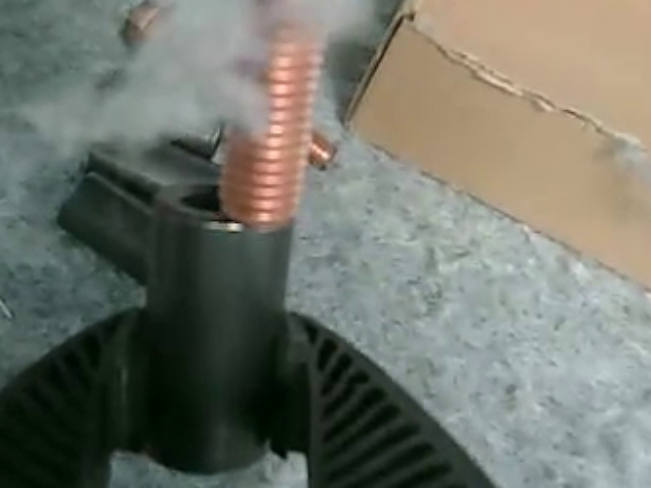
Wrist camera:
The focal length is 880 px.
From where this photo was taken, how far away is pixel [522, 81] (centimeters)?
Approx. 32.4 centimeters
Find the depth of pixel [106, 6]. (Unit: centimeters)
Approx. 28.1 centimeters
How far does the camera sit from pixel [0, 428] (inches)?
Approx. 3.8 inches
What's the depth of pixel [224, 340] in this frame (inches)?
Approx. 4.6 inches
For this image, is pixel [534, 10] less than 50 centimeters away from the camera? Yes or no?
Yes
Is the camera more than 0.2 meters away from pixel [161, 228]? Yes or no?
No
